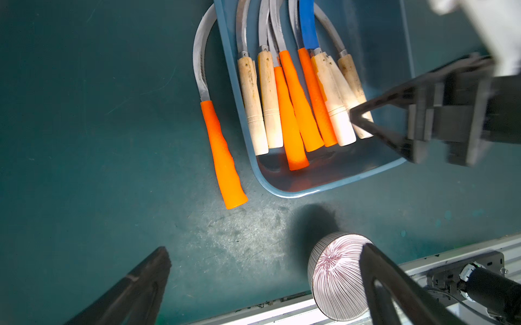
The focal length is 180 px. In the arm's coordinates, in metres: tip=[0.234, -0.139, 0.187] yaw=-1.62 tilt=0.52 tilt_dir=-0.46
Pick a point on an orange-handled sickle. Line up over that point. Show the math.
Orange-handled sickle: pixel (234, 197)
Going straight down, the gripper lands at: (232, 198)
Gap right in the picture ≈ 0.002 m
Gap up in the picture ≈ 0.002 m
Picture right, in the arm's axes = (cos(yaw), sin(yaw)) = (cos(-1.62), sin(-1.62)) = (-0.049, -0.999)
Picture up, in the arm's axes = (-sin(yaw), cos(yaw)) = (0.999, -0.049)
Move = gap right × picture right + gap up × picture up = 0.002 × (-0.049, -0.999) + 0.002 × (0.999, -0.049) = (0.002, -0.002) m
New position = tip + move = (0.234, -0.139) + (0.002, -0.002) = (0.236, -0.141) m
Distance to move = √(0.002² + (-0.002)²) = 0.003 m
Lined up to begin with (within 0.02 m)? 0.003 < 0.02, so yes
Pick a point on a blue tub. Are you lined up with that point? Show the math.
Blue tub: pixel (368, 22)
Going straight down, the gripper lands at: (232, 198)
Gap right in the picture ≈ 0.199 m
Gap up in the picture ≈ 0.241 m
Picture right, in the arm's axes = (cos(yaw), sin(yaw)) = (cos(-1.62), sin(-1.62)) = (-0.049, -0.999)
Picture up, in the arm's axes = (-sin(yaw), cos(yaw)) = (0.999, -0.049)
Move = gap right × picture right + gap up × picture up = 0.199 × (-0.049, -0.999) + 0.241 × (0.999, -0.049) = (0.231, -0.211) m
New position = tip + move = (0.234, -0.139) + (0.231, -0.211) = (0.465, -0.350) m
Distance to move = √(0.231² + (-0.211)²) = 0.313 m
Lined up (within 0.02 m)? 0.313 ≥ 0.02, so no
